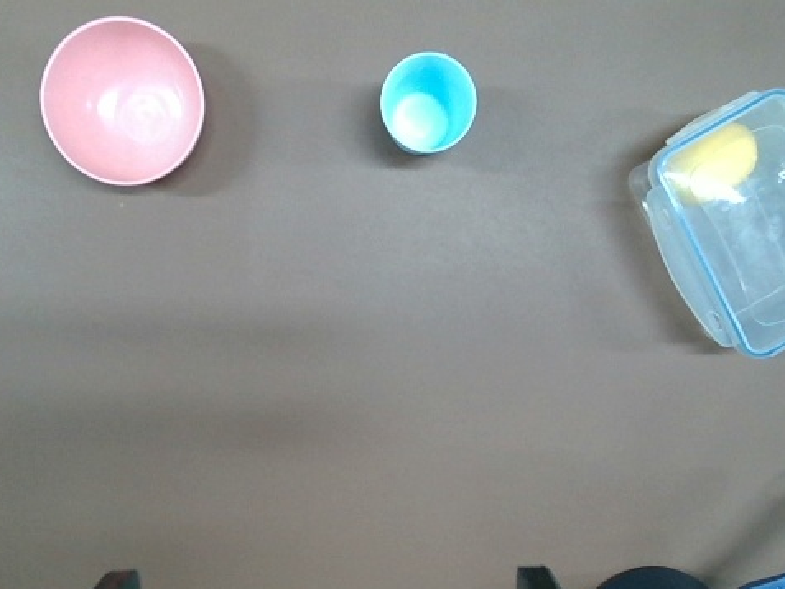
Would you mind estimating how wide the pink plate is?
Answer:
around 13.5 centimeters
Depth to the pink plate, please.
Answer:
around 57.1 centimeters
